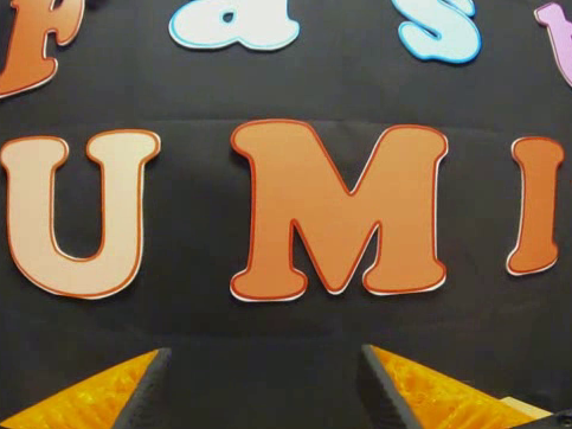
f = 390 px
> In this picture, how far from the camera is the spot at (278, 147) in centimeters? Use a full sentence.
Along the camera's viewing axis, the spot at (278, 147) is 60.6 centimetres out.
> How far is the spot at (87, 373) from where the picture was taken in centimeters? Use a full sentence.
Looking through the camera, the spot at (87, 373) is about 56.6 centimetres away.
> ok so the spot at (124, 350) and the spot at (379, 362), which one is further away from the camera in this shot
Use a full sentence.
Given the spot at (124, 350) and the spot at (379, 362), the farther one from the lens is the spot at (124, 350).
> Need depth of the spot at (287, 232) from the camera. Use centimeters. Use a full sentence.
Along the camera's viewing axis, the spot at (287, 232) is 59.8 centimetres out.
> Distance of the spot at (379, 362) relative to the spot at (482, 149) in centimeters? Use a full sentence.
Going straight from the spot at (482, 149) to the spot at (379, 362) covers 64.9 centimetres.
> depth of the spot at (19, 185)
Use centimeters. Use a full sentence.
The scene depth at the spot at (19, 185) is 57.7 centimetres.
